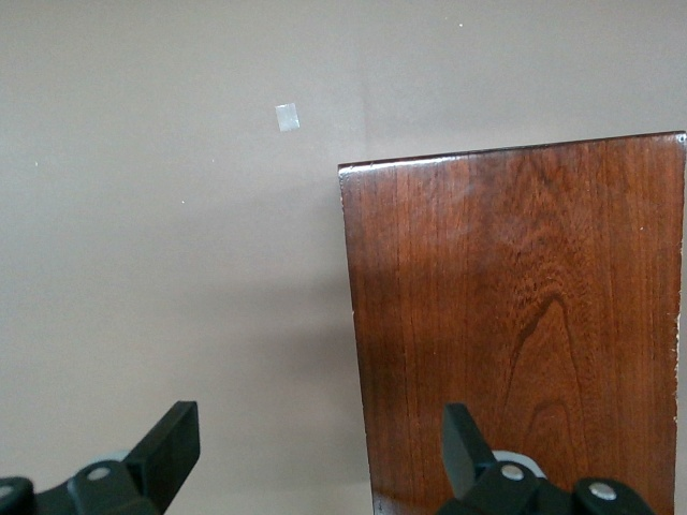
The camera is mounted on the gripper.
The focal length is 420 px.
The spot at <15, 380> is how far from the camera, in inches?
22 inches
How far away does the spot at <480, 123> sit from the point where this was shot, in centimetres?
50 centimetres
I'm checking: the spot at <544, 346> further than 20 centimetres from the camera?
yes
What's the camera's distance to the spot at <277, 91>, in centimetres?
49 centimetres
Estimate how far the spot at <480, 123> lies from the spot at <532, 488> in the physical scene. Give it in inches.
19 inches
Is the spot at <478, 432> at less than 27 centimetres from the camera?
yes
